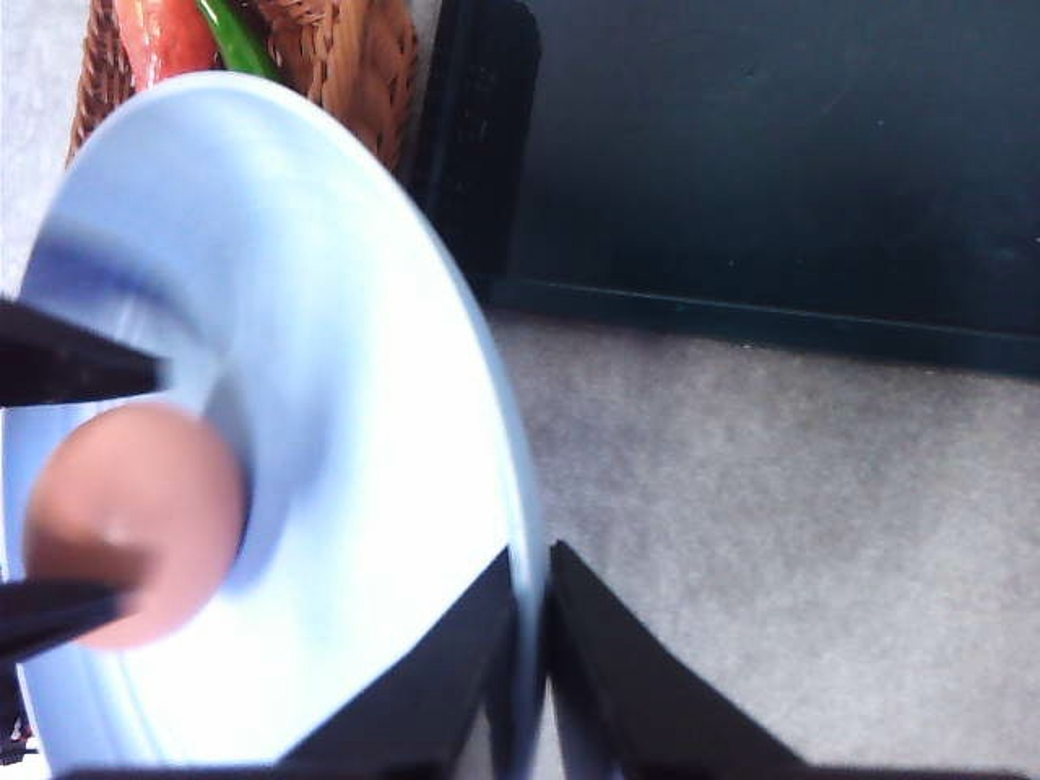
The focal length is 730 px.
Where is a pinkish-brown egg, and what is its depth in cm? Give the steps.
Pixel: (138, 496)
Edge pixels: (68, 438), (203, 602)
Apparent span = sqrt((203 - 68)**2 + (602 - 438)**2) = 212 px
Physical span ~ 4.8 cm
Distance = focal length * physical span / apparent span = 730 * 4.8 / 212 = 16.5 cm
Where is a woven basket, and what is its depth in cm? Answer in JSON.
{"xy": [345, 52], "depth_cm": 25.2}
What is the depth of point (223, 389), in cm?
18.4
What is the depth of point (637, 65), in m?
0.251
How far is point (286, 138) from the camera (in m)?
0.143
